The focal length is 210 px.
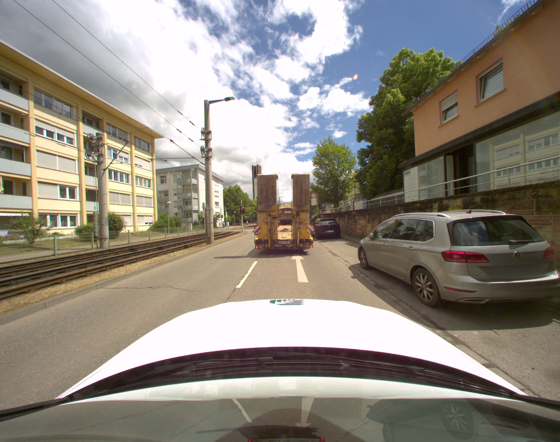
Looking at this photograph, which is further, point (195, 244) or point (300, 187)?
point (195, 244)

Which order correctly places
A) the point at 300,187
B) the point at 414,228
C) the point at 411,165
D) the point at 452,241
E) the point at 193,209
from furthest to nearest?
the point at 193,209 → the point at 411,165 → the point at 300,187 → the point at 414,228 → the point at 452,241

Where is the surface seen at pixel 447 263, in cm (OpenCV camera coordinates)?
(248, 65, 316)

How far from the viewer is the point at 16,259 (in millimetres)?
10026

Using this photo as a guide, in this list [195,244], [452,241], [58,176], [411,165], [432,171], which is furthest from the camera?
[58,176]

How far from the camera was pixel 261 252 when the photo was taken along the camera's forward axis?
948 centimetres

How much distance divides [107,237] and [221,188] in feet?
139

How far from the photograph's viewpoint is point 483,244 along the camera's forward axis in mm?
3033

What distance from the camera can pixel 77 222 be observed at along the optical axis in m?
20.6

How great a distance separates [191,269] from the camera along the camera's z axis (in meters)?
6.67

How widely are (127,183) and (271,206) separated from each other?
2671cm

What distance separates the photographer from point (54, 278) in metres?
6.02

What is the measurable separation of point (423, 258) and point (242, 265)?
5.13 metres

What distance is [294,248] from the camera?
9.04 m

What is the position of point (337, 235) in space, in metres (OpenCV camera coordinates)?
(4.02, 1.13, 15.68)

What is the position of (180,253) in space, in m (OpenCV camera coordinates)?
(-5.17, 1.65, 10.52)

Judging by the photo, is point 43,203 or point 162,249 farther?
point 43,203

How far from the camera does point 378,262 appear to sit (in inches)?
205

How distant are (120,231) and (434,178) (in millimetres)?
24931

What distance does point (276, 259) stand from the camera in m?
7.97

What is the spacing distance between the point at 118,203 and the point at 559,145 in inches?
1336

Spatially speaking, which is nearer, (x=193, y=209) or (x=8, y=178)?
(x=8, y=178)

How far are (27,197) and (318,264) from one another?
78.4 feet
